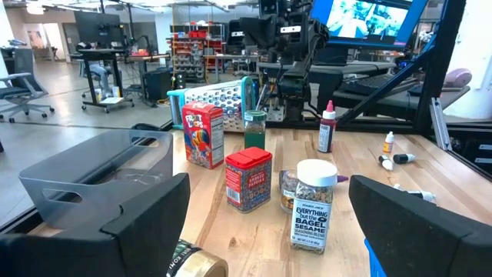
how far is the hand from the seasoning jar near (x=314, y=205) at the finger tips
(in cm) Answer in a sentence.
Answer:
The gap from the gripper tips to the seasoning jar near (x=314, y=205) is around 22 cm.
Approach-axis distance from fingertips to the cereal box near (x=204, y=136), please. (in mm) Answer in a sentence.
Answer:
In the gripper's forward direction, the gap from the tips to the cereal box near (x=204, y=136) measures 393 mm.
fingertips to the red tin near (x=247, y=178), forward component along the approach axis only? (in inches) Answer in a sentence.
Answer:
Measured along the approach axis, the fingertips are short of the red tin near (x=247, y=178) by 10 in.
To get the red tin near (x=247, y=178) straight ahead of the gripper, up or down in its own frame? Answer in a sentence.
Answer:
To aim directly at the red tin near (x=247, y=178), the end effector must shift, in its own frame, down.
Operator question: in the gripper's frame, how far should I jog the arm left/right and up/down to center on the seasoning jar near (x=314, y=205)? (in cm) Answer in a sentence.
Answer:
Aligning the claw with the seasoning jar near (x=314, y=205) in the gripper's frame takes 7 cm right and 12 cm down.
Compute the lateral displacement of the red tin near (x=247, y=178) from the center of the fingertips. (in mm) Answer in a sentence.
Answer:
Measured sideways from the fingers, the position of the red tin near (x=247, y=178) is 12 mm left.
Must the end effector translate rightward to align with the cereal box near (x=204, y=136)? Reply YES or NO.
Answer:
NO
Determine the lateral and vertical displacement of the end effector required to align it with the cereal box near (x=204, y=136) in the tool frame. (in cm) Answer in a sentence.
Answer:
The alignment correction needed for the cereal box near (x=204, y=136) in the gripper's own frame is 10 cm left and 11 cm down.
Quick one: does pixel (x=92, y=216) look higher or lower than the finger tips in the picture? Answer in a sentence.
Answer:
In the picture, pixel (x=92, y=216) appears lower than the finger tips.
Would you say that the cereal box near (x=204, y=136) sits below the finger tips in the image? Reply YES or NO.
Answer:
NO.
